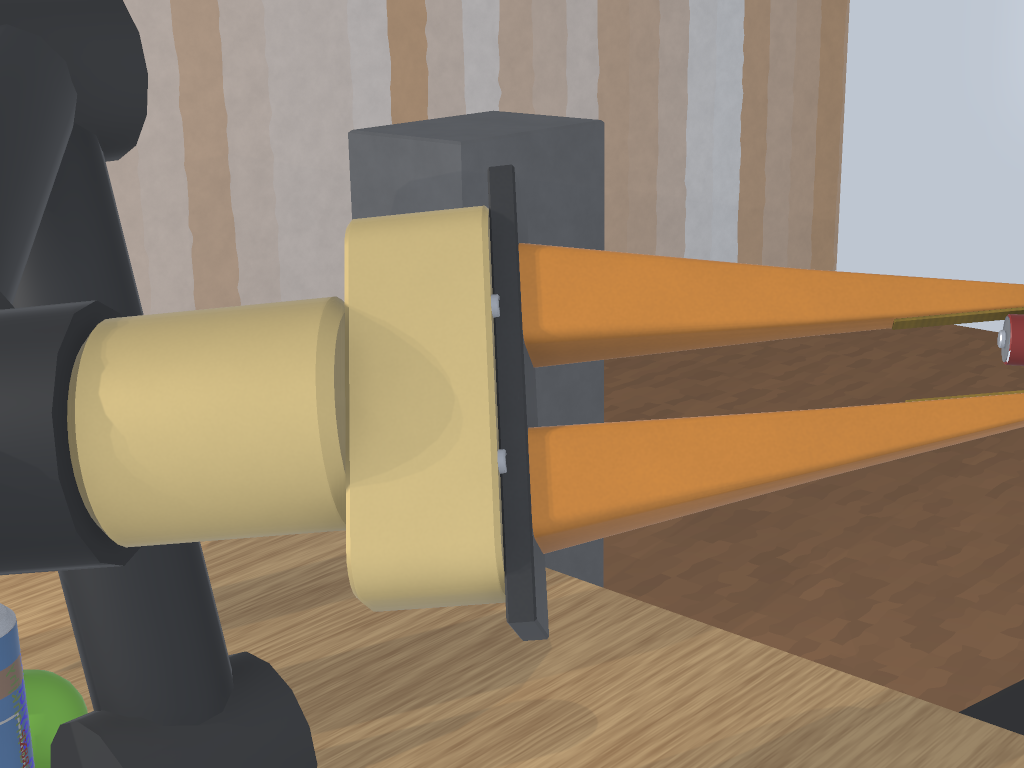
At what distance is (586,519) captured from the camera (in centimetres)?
29.1

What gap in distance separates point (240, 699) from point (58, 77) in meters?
0.261

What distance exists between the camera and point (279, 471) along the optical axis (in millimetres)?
293

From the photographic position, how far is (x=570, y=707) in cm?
88.5

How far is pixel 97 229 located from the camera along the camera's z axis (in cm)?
58.5

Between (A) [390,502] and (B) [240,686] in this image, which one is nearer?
(A) [390,502]

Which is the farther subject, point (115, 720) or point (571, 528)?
point (115, 720)

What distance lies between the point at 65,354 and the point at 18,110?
0.734ft

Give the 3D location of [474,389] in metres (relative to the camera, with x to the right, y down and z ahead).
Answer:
(-0.008, 0.001, 0.297)

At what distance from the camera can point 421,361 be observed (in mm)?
301

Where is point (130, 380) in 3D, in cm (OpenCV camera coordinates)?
(-7.8, -0.1, 29.7)

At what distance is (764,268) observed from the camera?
1.006ft

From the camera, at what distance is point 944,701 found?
99.98 inches

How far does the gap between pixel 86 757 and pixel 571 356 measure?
1.198 feet

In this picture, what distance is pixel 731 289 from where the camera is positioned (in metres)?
0.305

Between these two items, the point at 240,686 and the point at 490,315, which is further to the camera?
the point at 240,686

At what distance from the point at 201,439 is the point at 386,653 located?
2.243 ft

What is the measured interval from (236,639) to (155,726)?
0.395 meters

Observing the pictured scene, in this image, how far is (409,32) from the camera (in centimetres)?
439.0

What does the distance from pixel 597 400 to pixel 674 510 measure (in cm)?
202.2

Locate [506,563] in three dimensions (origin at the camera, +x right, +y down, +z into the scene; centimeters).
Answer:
(-0.1, 3.5, 28.8)
